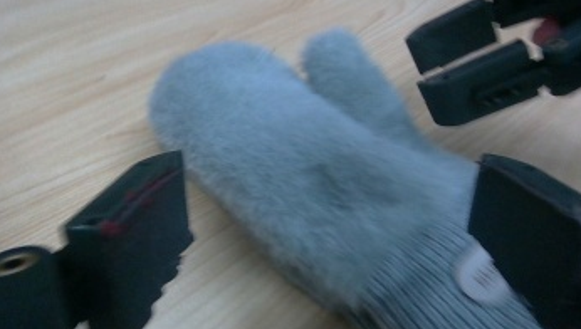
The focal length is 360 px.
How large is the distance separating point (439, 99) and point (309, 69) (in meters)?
0.07

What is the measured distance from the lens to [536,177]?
8.0cm

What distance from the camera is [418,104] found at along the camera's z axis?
10.53 inches

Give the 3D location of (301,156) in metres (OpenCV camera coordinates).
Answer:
(0.005, -0.003, 0.160)

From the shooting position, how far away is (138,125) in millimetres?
236

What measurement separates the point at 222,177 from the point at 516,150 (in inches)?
8.00

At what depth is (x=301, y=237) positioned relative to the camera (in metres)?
0.16

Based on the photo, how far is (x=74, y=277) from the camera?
0.217 ft

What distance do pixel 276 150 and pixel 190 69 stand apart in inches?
2.53

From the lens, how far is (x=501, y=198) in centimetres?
8.4

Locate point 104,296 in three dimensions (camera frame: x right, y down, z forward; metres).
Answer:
(-0.034, 0.024, 0.067)

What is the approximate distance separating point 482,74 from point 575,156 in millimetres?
168

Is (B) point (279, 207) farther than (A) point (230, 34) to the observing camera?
No

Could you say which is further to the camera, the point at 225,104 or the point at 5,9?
the point at 5,9

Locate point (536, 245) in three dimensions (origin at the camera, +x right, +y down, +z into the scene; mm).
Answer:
(51, 17, 74)

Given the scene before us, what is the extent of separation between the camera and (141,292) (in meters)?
0.07

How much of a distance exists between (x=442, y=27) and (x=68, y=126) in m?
0.23

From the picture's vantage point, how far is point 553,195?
73 millimetres

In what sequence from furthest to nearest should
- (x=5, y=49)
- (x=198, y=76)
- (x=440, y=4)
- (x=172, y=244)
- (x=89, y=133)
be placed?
(x=440, y=4)
(x=5, y=49)
(x=89, y=133)
(x=198, y=76)
(x=172, y=244)

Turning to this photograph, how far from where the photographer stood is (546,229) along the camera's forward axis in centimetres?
7.1

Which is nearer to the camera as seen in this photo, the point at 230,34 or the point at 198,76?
the point at 198,76

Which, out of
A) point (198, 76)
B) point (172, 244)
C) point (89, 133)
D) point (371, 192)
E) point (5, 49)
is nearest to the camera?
point (172, 244)
